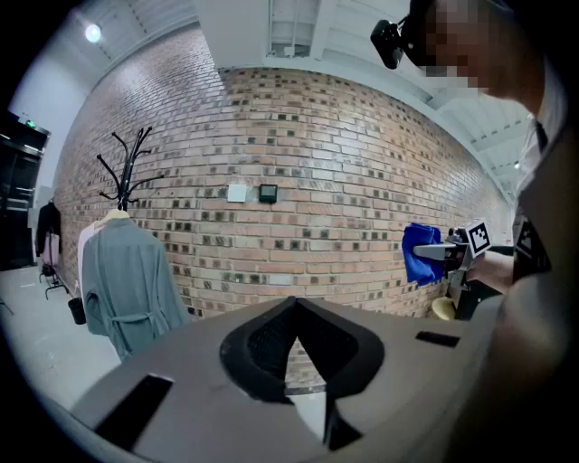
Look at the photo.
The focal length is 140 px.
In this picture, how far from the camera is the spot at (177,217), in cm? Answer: around 62.4 centimeters
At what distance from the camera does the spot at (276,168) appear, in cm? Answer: around 66.4 centimeters
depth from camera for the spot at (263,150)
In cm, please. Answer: around 65.8 centimeters
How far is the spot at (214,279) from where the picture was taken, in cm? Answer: around 64.5 centimeters
